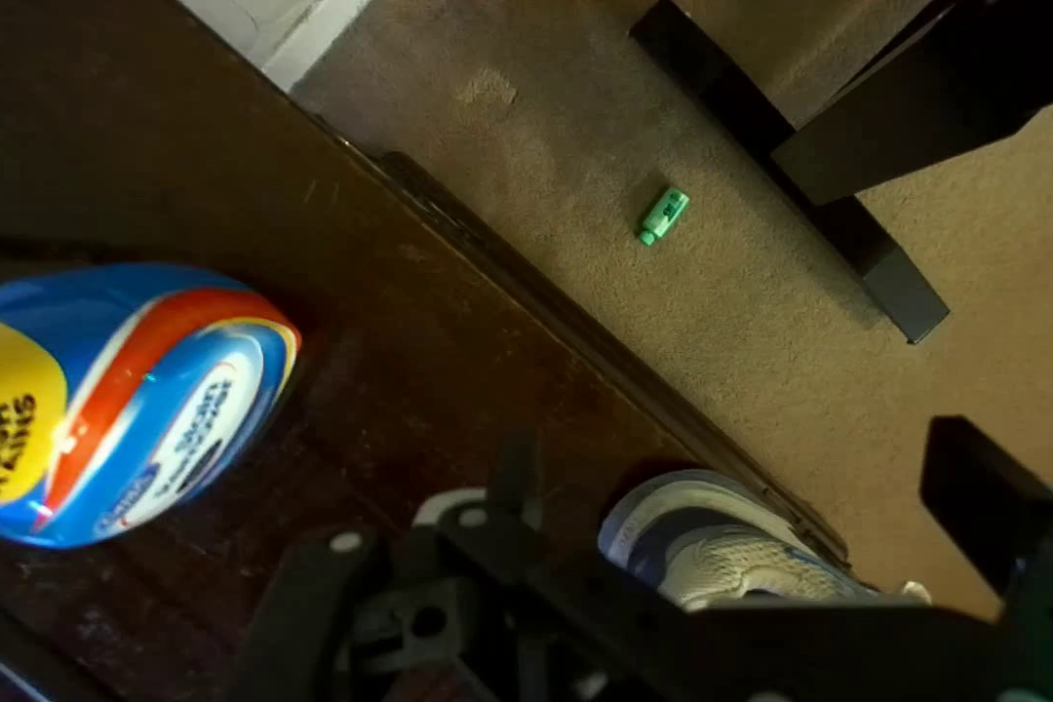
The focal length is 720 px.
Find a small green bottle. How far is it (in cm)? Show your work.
Pixel: (664, 215)
Edge pixels: (640, 242), (683, 191)
Size in the image = √((683 - 640)² + (242 - 191)²) = 67 px
Real size ≈ 10.3 cm
Depth = focal length · real size / size in the image = 720 · 10.3 / 67 = 110.7 cm
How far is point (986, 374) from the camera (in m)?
1.18
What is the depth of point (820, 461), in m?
1.19
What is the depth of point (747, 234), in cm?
114.7
